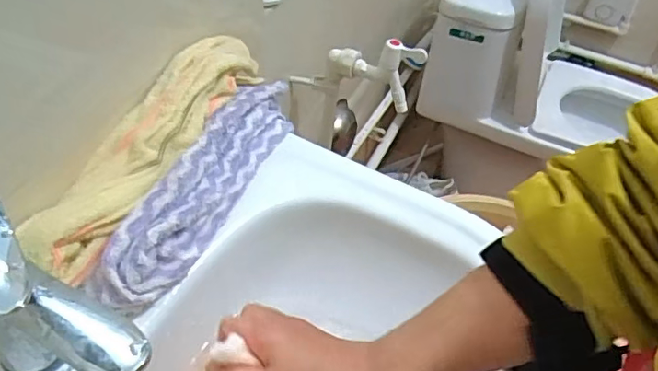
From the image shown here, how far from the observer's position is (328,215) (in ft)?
1.71

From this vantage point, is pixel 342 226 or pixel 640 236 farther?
pixel 342 226

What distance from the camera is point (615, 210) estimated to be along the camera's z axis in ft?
0.92

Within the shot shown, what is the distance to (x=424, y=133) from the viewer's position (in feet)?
5.53

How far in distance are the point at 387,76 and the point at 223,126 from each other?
1.044ft

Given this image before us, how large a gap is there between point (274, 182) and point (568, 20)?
139.7 centimetres

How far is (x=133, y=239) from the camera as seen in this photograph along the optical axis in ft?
1.34

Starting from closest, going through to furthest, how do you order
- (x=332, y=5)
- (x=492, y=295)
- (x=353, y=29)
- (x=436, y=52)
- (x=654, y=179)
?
(x=654, y=179) → (x=492, y=295) → (x=436, y=52) → (x=332, y=5) → (x=353, y=29)

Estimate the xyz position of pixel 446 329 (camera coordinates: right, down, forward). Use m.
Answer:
(0.069, 0.084, 0.321)

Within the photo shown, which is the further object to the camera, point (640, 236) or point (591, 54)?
point (591, 54)

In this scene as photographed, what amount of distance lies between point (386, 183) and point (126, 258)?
248 mm

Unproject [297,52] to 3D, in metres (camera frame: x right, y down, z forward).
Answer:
(-0.082, -0.347, 1.430)

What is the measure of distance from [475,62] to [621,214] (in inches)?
37.67

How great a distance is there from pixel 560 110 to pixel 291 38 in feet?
2.33

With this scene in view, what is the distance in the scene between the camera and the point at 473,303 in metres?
0.32

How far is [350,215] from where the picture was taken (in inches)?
20.59

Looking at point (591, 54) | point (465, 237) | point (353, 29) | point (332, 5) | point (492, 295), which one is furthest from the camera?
point (591, 54)

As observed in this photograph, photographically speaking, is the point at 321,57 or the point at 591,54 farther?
the point at 591,54

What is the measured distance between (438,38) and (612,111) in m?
0.55

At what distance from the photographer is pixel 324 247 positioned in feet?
1.75

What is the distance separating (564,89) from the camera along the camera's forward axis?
1387 mm

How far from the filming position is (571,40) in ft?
5.39

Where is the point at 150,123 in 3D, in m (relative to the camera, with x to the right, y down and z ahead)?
(-0.153, -0.053, 0.470)
